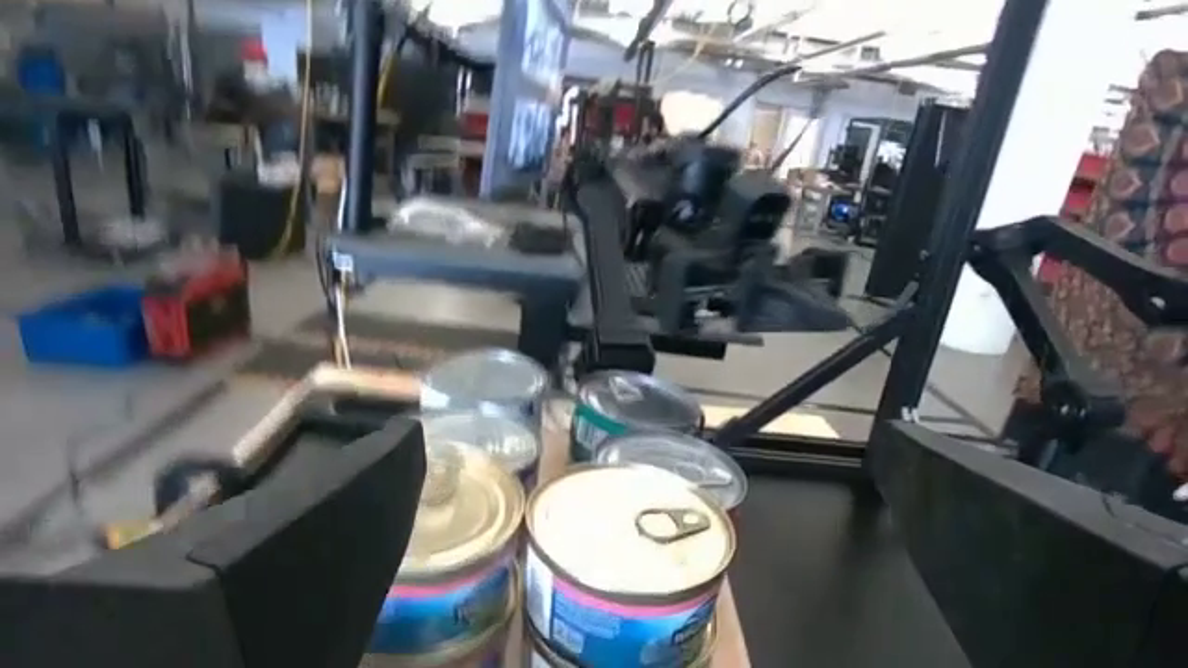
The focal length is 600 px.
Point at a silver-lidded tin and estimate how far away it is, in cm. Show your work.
Position in the image: (671, 451)
Opposite edges: (616, 438), (747, 489)
Apparent size = √((747 - 616)² + (489 - 438)²) = 141 px
Actual size ≈ 7.9 cm
Distance = focal length · actual size / apparent size = 600 · 7.9 / 141 = 33.6 cm
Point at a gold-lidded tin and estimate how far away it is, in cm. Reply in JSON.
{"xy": [451, 592], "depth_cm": 22.2}
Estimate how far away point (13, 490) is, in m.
1.694
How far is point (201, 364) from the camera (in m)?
2.526
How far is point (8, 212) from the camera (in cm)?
356.1
